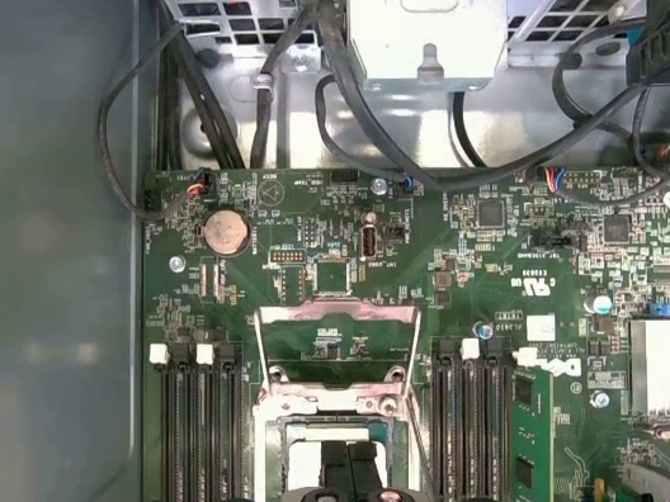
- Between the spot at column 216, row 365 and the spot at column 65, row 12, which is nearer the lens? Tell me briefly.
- The spot at column 65, row 12, it seems.
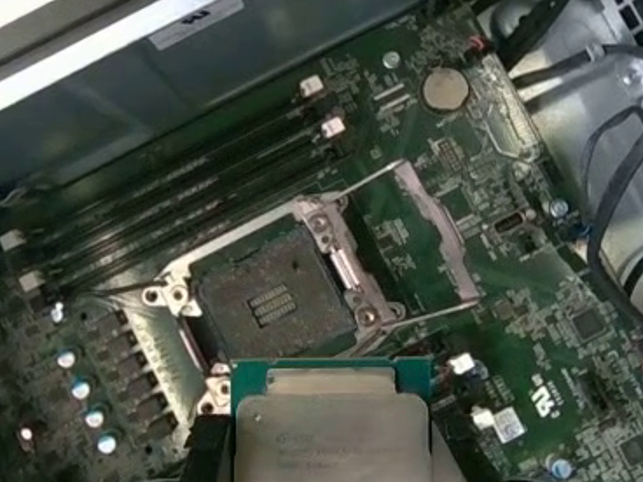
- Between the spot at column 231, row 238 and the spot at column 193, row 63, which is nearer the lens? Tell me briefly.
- The spot at column 193, row 63, it seems.
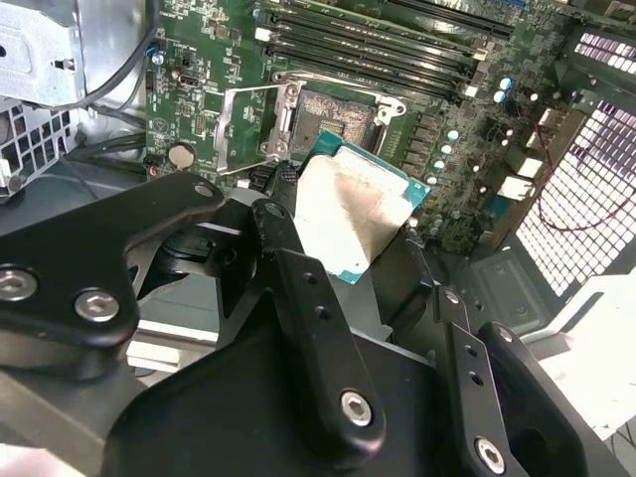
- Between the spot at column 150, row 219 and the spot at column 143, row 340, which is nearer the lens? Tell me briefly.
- The spot at column 150, row 219, it seems.
